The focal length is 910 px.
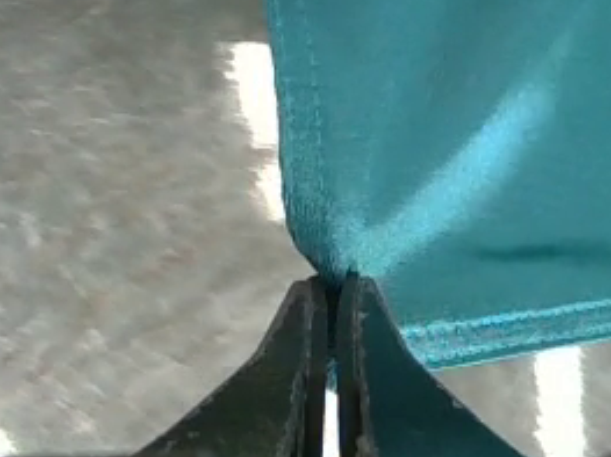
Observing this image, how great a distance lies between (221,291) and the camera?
10.41 inches

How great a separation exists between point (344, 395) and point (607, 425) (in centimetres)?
29.1

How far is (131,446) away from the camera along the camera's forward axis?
0.919ft

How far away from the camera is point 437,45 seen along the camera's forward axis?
207 millimetres

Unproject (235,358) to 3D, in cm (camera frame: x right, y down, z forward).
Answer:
(-2.1, 3.9, 27.8)

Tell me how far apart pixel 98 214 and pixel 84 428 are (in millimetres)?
70

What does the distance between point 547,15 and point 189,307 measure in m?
0.127

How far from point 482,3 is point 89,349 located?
14.2 cm

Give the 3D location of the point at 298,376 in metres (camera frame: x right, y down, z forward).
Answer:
(-0.001, 0.016, 0.102)

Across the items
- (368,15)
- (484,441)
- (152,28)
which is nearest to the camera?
(484,441)

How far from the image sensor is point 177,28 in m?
0.223

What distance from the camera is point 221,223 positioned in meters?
0.254

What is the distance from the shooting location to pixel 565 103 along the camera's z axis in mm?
226

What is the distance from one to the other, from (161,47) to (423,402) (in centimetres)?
15.1

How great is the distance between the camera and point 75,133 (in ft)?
0.743

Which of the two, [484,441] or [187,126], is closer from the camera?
[484,441]

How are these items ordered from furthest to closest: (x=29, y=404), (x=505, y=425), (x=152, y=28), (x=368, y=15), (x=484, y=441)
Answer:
(x=505, y=425)
(x=29, y=404)
(x=152, y=28)
(x=368, y=15)
(x=484, y=441)

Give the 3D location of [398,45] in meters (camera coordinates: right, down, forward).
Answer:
(0.021, -0.041, 0.203)

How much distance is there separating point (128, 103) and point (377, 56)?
6.6cm

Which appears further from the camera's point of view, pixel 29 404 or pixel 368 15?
pixel 29 404

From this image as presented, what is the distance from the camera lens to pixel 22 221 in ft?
0.765

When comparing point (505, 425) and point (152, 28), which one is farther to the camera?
point (505, 425)

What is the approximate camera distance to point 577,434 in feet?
1.164
